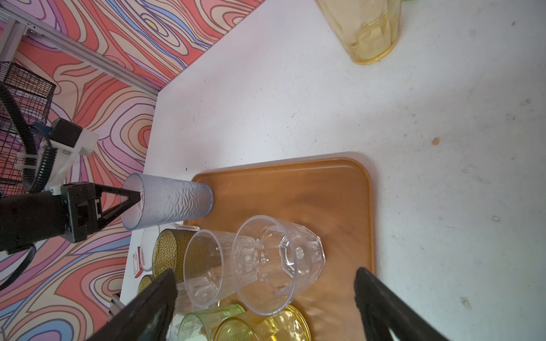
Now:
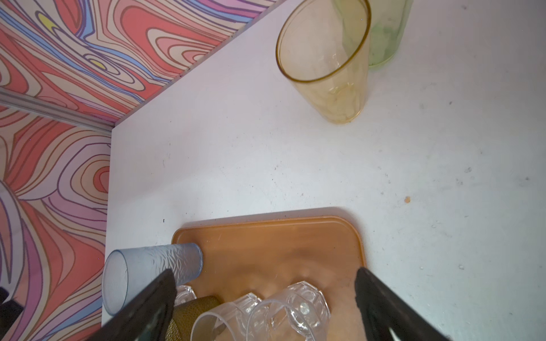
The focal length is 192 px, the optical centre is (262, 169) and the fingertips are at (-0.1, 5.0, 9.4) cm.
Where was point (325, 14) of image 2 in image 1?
out of view
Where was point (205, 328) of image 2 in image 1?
[201, 248]
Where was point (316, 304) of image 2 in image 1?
[312, 251]
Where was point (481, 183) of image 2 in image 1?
[543, 117]
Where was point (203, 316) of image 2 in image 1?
[199, 232]
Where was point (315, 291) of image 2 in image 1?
[313, 236]
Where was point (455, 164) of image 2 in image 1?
[507, 96]
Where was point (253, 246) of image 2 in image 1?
[259, 191]
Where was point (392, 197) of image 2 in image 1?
[417, 139]
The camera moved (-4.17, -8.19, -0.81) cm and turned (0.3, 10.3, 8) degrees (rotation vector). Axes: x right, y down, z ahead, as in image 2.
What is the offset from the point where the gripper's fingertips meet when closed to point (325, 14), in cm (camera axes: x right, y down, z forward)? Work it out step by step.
In image 1: out of view, so can't triangulate
Depth ≈ 19.2 cm
Right of the camera ≈ 6.4 cm
Down from the camera ≈ -14.6 cm
Offset = (right, down, depth) − fingertips = (6.4, -14.6, 19.2) − (-0.1, 5.0, 9.4) = (6.5, -19.6, 9.8) cm
Would closing now pinch that exact spot? no
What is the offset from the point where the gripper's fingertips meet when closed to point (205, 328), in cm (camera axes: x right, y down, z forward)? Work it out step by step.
In image 1: (201, 248)
Lens distortion: small, but non-square pixels can throw off triangulation
Depth ≈ 26.6 cm
Right of the camera ≈ -7.8 cm
Down from the camera ≈ 20.7 cm
Offset = (right, down, depth) − fingertips = (-7.8, 20.7, 26.6) − (-0.1, 5.0, 9.4) = (-7.7, 15.7, 17.2) cm
Would closing now pinch that exact spot? no
